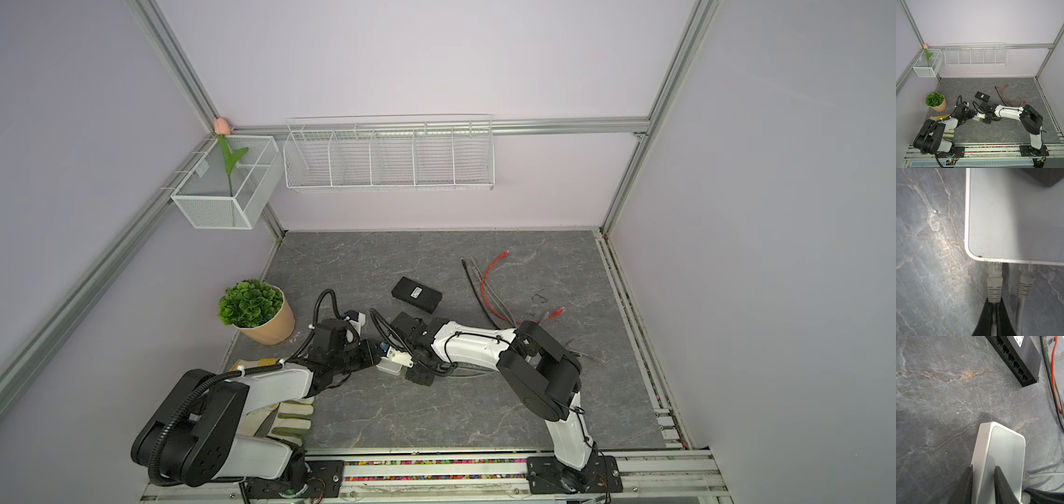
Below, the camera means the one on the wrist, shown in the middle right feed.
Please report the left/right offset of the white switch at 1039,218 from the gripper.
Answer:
right 0.036 meters
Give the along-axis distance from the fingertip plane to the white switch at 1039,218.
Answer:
0.011 meters
